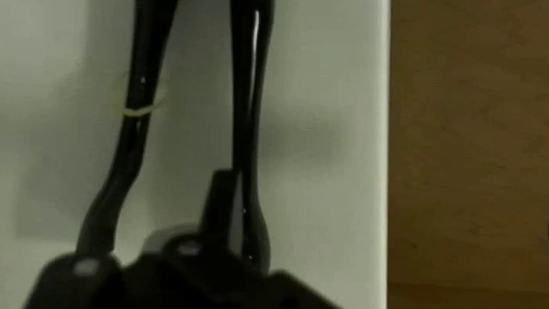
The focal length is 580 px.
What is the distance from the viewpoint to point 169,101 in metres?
0.230

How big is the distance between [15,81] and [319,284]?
154 mm

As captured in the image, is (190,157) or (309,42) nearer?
(309,42)

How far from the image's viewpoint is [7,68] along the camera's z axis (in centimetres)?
23.8

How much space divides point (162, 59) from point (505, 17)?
0.737 ft

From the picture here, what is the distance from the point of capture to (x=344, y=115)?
216 mm

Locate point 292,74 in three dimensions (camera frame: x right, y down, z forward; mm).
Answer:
(7, -30, 213)

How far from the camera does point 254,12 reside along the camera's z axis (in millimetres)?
191

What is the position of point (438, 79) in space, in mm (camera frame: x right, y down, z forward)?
(105, -48, 364)

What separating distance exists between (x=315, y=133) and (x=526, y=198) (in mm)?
229

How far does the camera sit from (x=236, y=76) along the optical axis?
20.4cm

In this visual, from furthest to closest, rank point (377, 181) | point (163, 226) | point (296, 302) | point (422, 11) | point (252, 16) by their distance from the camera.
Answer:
point (422, 11)
point (163, 226)
point (377, 181)
point (252, 16)
point (296, 302)

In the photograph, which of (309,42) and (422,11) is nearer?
(309,42)

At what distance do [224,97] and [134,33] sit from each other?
0.134 ft

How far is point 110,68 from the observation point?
0.229 m

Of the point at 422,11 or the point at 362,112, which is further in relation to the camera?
the point at 422,11

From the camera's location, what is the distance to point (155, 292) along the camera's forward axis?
4.47 inches

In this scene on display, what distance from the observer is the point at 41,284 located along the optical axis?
10.5cm

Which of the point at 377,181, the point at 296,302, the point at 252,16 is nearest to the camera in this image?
the point at 296,302

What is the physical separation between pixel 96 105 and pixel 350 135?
10.4cm

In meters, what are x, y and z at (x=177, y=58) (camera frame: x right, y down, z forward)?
(-0.037, -0.037, 0.221)

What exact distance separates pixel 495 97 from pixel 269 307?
12.26 inches

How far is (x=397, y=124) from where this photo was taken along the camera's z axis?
1.248 ft
